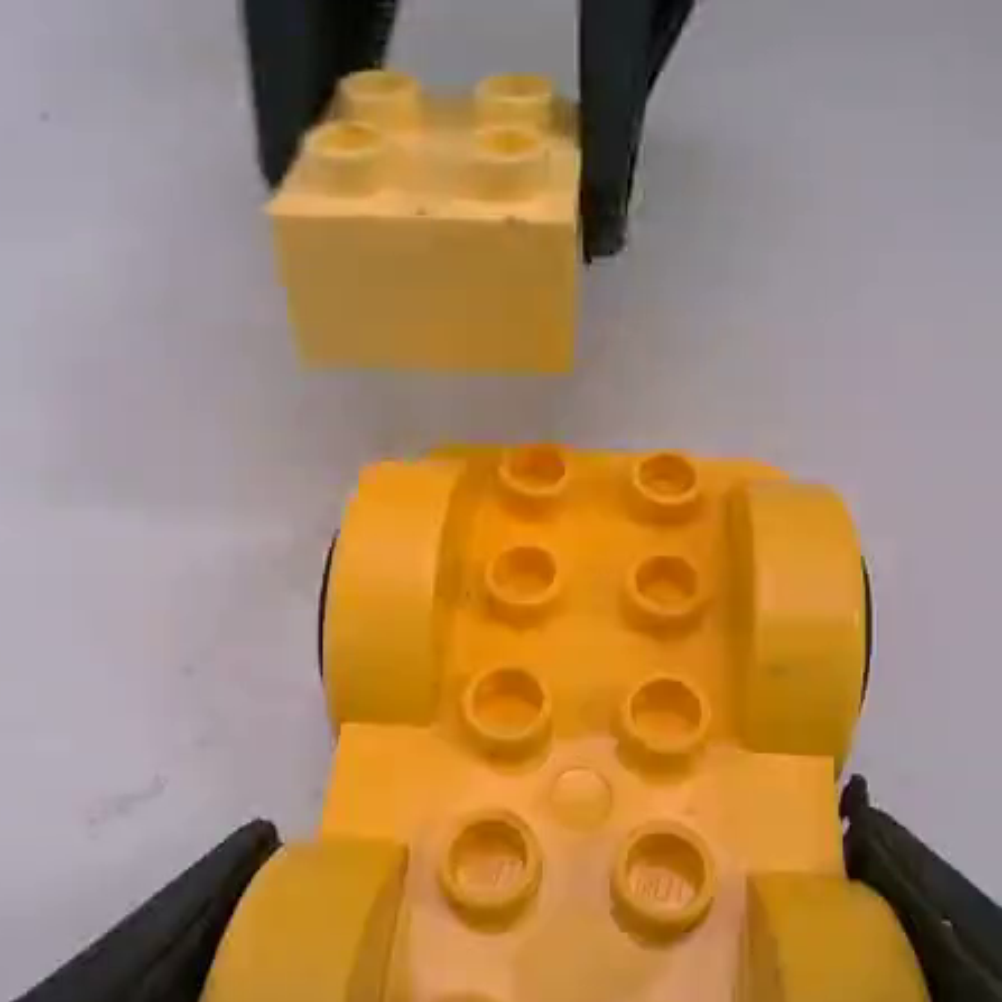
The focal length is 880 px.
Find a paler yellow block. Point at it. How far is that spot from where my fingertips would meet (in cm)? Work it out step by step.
Where the fingertips would meet: pixel (561, 864), depth ≈ 9.5 cm
Paler yellow block: pixel (427, 211), depth ≈ 8.8 cm
Ahead = object depth - fingertip depth = 8.8 - 9.5 = -0.7 cm
Right of the fingertips ≈ -1.4 cm
Down from the fingertips ≈ -6.8 cm
Straight-line distance = √(ahead² + right² + down²) = √((-0.7)² + (-1.4)² + (-6.8)²) = 7.0 cm
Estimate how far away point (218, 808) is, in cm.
10.7
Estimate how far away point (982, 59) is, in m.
0.228
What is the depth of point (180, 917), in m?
0.070
